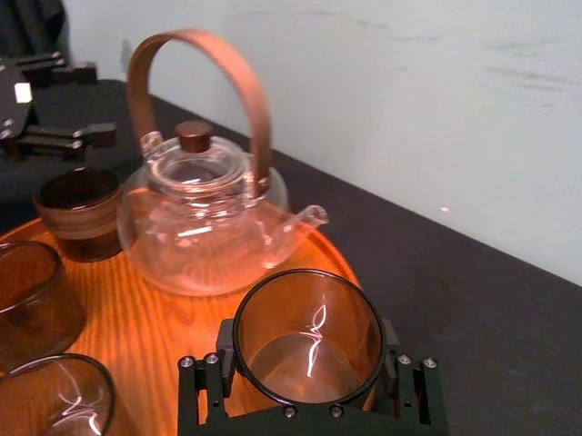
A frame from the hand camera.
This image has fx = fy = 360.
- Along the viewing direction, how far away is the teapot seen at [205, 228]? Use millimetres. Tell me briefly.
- Around 260mm.
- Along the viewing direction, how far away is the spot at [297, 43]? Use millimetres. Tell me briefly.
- Around 429mm.
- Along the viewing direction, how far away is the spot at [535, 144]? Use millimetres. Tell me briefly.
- Around 317mm.
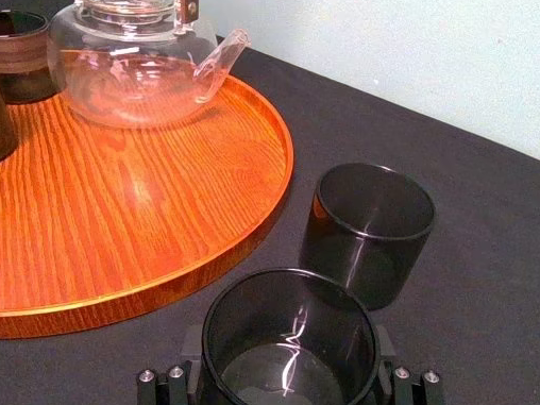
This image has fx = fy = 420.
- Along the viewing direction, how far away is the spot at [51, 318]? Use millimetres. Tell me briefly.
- Around 199mm.
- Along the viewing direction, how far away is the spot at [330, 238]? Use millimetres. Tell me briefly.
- Around 219mm.
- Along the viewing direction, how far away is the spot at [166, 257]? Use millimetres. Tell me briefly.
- Around 250mm.
